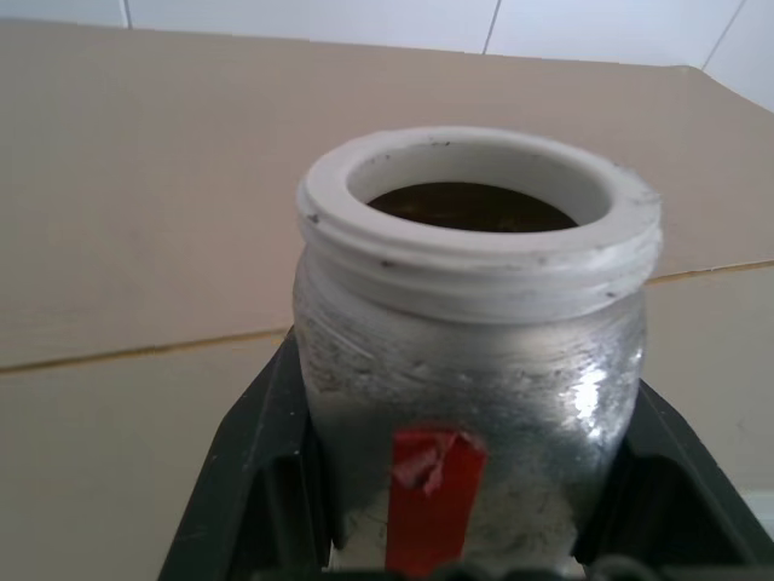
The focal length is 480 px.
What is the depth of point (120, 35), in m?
0.423
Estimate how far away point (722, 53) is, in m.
0.735
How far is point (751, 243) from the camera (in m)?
0.354
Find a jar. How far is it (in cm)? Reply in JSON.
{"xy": [503, 338], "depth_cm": 5.2}
